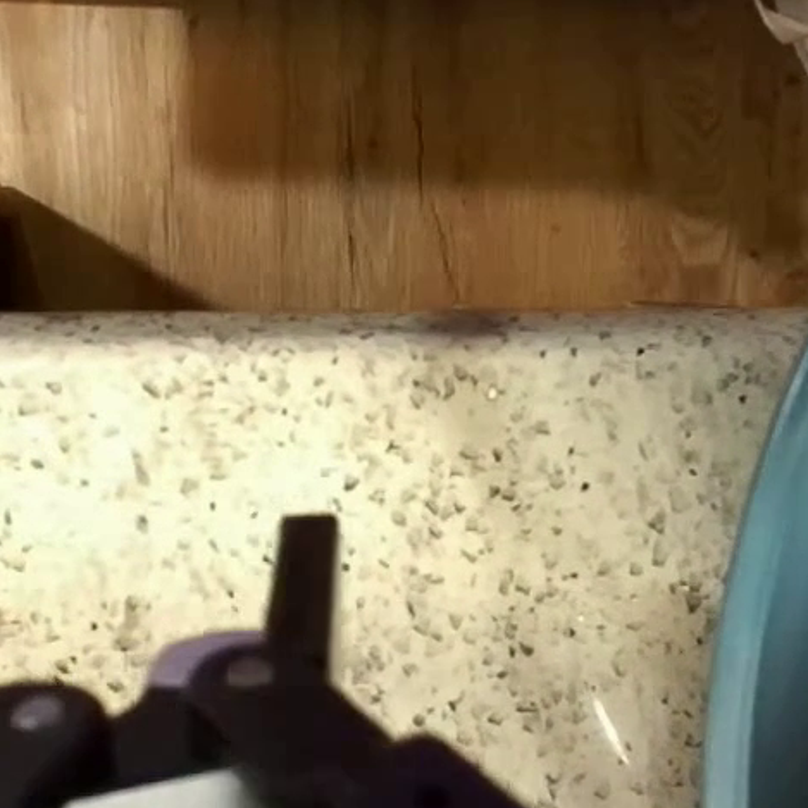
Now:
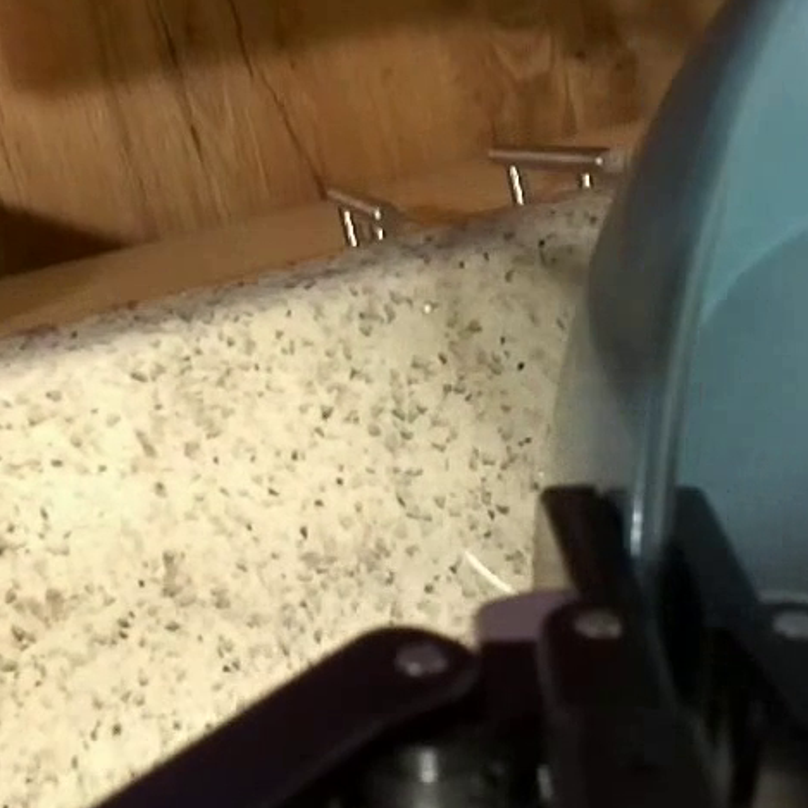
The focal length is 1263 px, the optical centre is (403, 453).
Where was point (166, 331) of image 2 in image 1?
[195, 347]
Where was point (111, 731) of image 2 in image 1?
hidden
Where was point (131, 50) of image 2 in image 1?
[311, 151]
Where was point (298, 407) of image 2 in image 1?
[320, 469]
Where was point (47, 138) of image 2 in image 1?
[209, 216]
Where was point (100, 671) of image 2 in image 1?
hidden
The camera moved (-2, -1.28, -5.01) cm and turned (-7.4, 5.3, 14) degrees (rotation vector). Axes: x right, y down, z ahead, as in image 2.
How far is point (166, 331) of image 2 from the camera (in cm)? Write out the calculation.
Match in image 1: (195, 347)
Lens distortion: small
Without the rotation = (195, 347) rotated by (7.4, -5.3, -14) degrees = (28, 248)
Parallax in x = 28 − 166 = -138 px
Pixels from centre = 28 − 403 = -375 px
Depth = (focal length × move right − pixels from centre × move ahead) / parallax = (1263 × (-2) − (-375) × (-5.01)) / (-138) = (-2526 − 1878.75) / (-138) = -4404.75 / (-138) = 31.9 cm
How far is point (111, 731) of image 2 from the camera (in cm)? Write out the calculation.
Match in image 1: hidden, so can't triangulate
Estimated depth ≈ 34.3 cm
